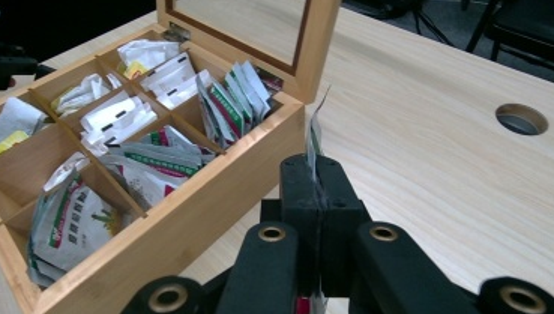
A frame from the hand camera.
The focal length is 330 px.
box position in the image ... (188, 221)
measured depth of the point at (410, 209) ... 28.8 cm
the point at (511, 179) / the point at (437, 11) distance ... 178.8 cm
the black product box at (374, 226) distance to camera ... not in the image
